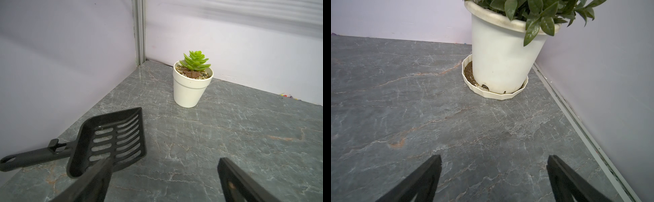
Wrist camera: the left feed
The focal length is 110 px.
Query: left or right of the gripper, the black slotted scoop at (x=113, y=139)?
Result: left
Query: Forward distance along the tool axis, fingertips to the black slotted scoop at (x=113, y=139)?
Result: 9.7 cm
